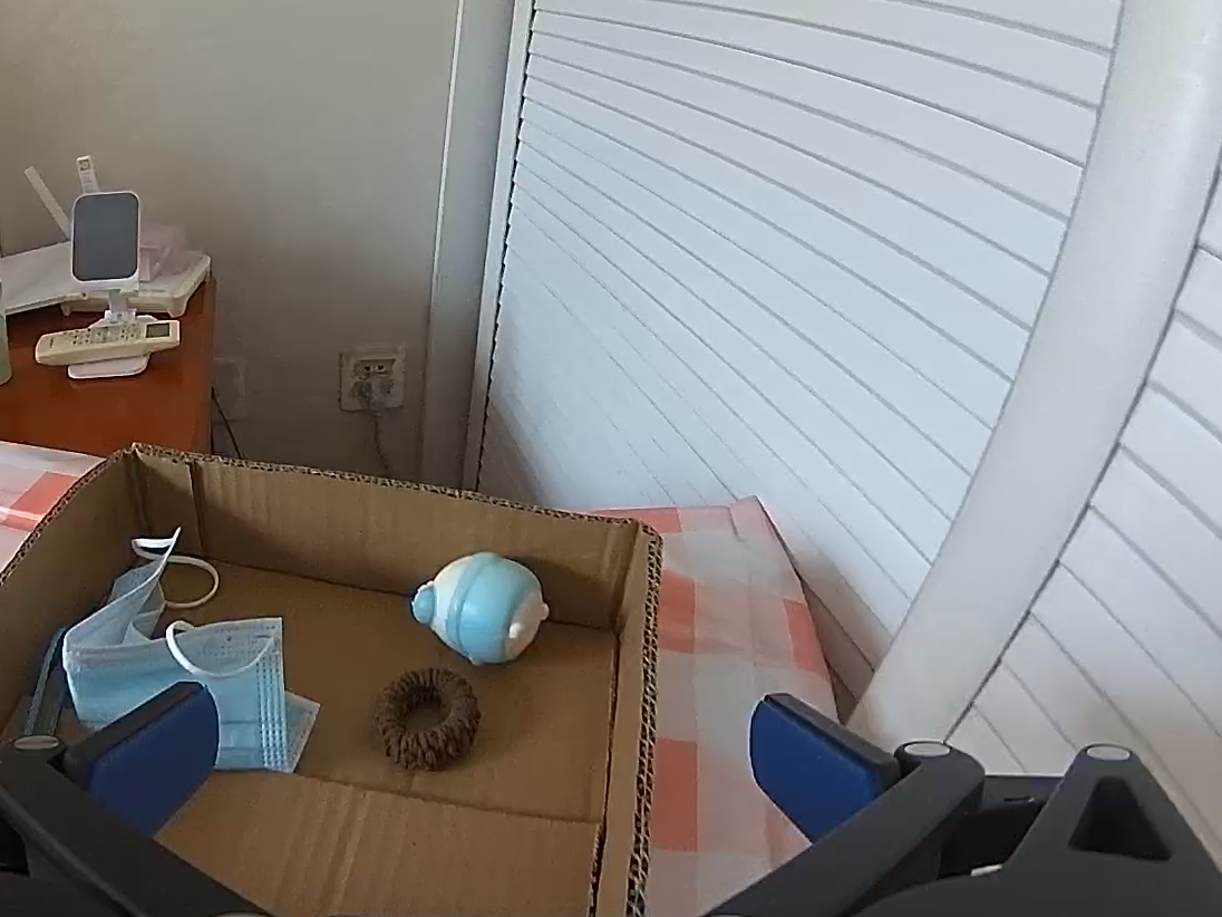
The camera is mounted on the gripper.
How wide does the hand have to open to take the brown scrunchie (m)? 0.041 metres
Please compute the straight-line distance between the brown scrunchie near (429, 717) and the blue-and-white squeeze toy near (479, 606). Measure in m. 0.050 metres
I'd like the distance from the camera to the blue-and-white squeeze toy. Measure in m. 0.340 metres
